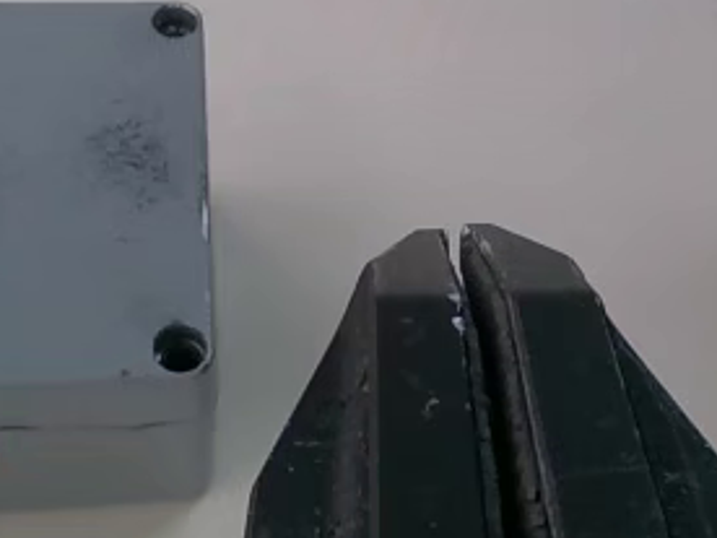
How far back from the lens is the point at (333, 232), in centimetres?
approximately 21.2 centimetres

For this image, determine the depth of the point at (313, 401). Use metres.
approximately 0.074 metres

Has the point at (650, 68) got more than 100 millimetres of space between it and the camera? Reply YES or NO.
YES

